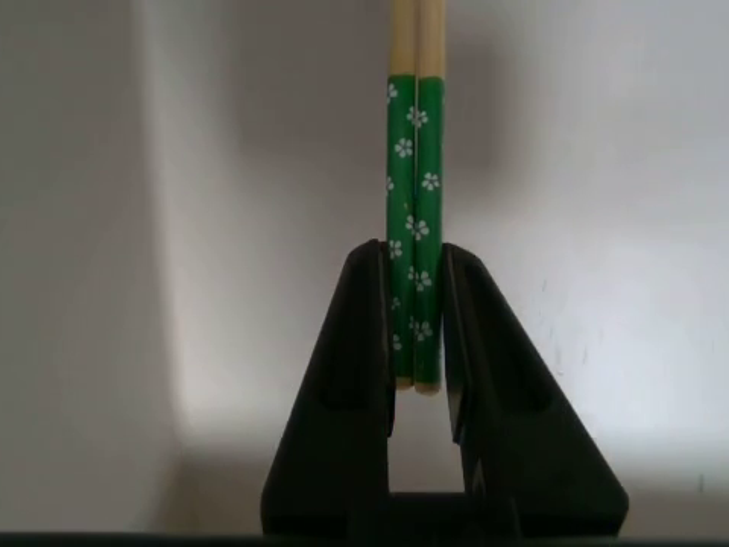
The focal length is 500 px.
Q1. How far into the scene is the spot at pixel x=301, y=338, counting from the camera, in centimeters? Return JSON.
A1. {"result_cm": 20.3}

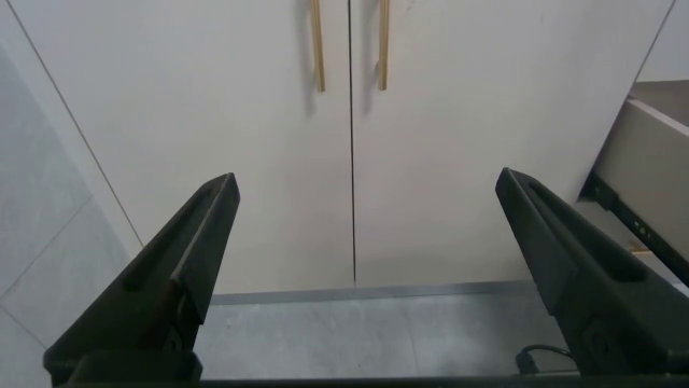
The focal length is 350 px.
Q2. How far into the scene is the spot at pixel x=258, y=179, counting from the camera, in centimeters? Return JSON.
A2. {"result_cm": 57.5}

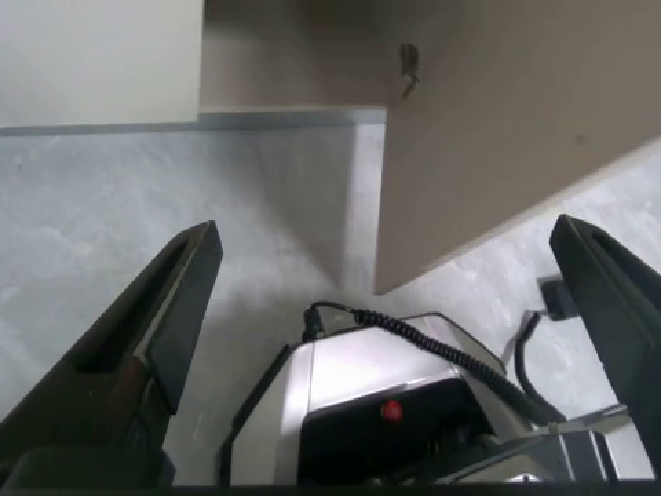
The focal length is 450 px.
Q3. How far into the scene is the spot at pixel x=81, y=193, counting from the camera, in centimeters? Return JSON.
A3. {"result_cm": 81.7}

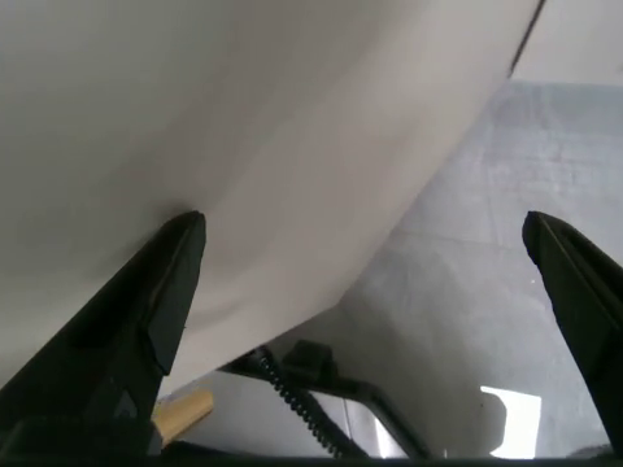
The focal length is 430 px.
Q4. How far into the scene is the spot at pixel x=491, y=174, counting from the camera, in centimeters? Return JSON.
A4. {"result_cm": 68.9}

